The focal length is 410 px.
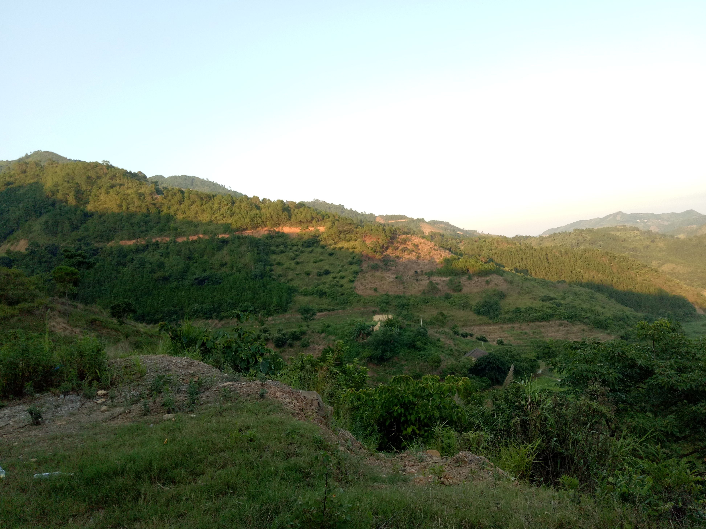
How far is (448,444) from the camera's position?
15.0 ft

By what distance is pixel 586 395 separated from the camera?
15.9 ft

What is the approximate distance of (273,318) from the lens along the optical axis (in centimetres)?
3856

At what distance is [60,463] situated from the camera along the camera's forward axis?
3096 millimetres

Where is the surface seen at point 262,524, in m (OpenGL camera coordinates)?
(-0.53, -1.52, -2.43)

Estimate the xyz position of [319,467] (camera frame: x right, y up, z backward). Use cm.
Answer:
(-24, -151, -308)

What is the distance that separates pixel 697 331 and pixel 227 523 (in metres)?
48.4

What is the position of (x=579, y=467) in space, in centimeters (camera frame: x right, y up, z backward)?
(199, -179, -359)

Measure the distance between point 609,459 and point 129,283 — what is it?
146 ft

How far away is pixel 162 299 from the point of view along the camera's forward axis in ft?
129

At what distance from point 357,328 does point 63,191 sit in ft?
165

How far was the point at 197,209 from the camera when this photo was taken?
186 ft

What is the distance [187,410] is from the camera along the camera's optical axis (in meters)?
4.19

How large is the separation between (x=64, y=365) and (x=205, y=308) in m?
34.8

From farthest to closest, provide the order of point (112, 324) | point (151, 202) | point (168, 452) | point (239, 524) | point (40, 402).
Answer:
point (151, 202), point (112, 324), point (40, 402), point (168, 452), point (239, 524)

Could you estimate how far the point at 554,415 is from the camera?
4.01 m

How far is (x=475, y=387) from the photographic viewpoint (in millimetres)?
14520

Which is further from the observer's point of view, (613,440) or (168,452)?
(613,440)

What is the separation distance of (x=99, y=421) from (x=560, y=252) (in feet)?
227

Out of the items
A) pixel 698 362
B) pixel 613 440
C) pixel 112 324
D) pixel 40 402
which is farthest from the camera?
pixel 112 324

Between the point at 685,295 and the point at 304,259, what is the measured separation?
5164 centimetres

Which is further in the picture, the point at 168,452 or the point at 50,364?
the point at 50,364

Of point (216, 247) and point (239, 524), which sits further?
point (216, 247)
